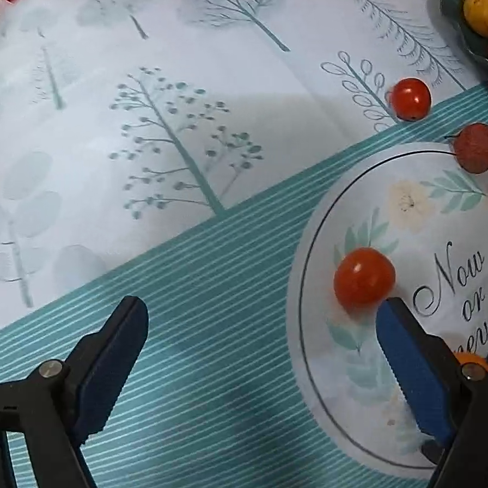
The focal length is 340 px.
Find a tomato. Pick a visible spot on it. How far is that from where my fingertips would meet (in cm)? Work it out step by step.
Where the fingertips would meet: at (256, 300), depth ≈ 13.1 cm
Tomato: at (363, 275), depth ≈ 14.1 cm
Ahead = object depth - fingertip depth = 14.1 - 13.1 = 1.0 cm
Right of the fingertips ≈ 4.7 cm
Down from the fingertips ≈ -0.7 cm
Distance = √(ahead² + right² + down²) = √(1.0² + 4.7² + (-0.7)²) = 4.9 cm
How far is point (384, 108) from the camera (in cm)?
20.1
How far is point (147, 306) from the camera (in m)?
0.158
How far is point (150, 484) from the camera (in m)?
0.124
